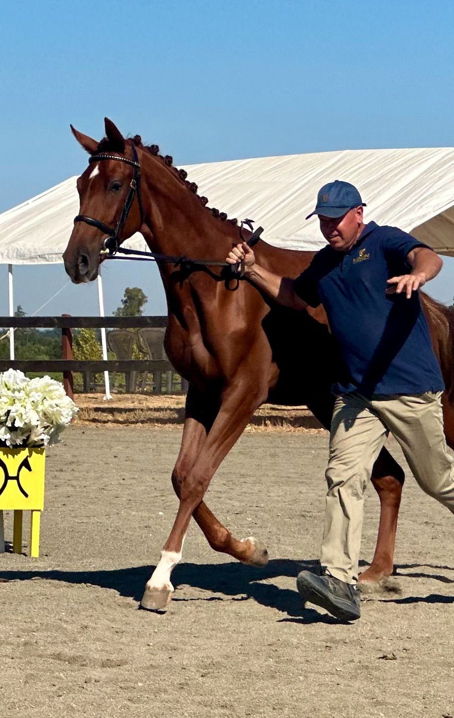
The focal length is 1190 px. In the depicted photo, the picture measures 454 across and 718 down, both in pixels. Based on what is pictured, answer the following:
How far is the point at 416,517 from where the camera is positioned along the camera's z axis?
874 centimetres

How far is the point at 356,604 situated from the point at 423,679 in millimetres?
748

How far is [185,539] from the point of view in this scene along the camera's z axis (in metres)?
8.10

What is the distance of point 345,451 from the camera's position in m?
5.36

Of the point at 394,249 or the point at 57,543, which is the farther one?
the point at 57,543

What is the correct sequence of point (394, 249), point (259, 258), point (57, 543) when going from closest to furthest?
point (394, 249)
point (259, 258)
point (57, 543)

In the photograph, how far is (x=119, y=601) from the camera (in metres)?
5.88

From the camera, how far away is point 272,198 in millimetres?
19271

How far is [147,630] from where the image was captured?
535 cm

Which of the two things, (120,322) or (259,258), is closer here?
(259,258)

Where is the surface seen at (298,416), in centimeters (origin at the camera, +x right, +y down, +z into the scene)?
(102, 82, 1701)

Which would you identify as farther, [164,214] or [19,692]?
[164,214]

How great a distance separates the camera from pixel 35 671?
4.63 metres

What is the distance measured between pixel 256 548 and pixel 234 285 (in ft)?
4.79

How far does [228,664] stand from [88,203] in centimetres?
232

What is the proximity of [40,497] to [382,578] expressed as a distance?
2.14 metres

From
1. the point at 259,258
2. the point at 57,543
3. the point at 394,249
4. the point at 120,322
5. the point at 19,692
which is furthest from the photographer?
the point at 120,322

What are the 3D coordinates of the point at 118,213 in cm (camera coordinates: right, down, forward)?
(-53, -71, 580)

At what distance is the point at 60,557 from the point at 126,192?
2463 millimetres

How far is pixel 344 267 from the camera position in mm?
5337

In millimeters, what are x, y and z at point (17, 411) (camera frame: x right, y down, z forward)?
(-1205, 299, 6861)

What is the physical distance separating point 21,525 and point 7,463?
1.82ft

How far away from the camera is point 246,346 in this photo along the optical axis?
5.91m
